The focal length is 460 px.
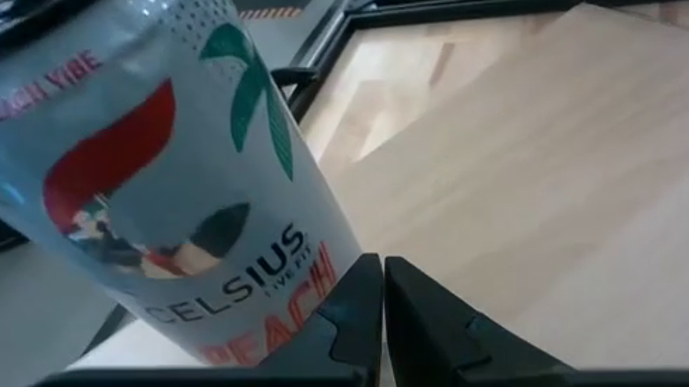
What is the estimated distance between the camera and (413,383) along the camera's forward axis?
7.8 centimetres

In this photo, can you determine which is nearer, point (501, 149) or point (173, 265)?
point (173, 265)

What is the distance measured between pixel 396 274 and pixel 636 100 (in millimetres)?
192

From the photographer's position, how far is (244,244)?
0.094 meters

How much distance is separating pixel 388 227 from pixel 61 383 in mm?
191

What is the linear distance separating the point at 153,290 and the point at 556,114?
210mm

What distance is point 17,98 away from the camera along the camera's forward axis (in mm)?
63

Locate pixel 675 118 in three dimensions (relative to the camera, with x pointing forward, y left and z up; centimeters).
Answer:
(20.5, -15.0, 3.4)

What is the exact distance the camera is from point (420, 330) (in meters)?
0.073

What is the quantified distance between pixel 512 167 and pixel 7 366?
6.448ft

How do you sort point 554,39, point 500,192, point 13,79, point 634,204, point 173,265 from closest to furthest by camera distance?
point 13,79
point 173,265
point 634,204
point 500,192
point 554,39

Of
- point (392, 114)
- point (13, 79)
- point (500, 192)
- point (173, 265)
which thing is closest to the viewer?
point (13, 79)

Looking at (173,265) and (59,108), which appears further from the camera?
(173,265)

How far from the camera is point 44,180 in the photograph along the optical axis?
7.1 cm

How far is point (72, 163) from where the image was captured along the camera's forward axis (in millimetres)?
71

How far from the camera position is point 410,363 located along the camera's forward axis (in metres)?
0.080

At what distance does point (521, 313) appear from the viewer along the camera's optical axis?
0.172 m

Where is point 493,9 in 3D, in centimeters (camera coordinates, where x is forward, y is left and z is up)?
(55.4, -18.1, 22.5)

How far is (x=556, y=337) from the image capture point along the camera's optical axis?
0.528 ft

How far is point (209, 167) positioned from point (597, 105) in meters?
0.211

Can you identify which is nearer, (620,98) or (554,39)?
(620,98)

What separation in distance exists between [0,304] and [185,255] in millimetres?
2224

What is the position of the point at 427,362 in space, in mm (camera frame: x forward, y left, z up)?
(70, -13, -26)
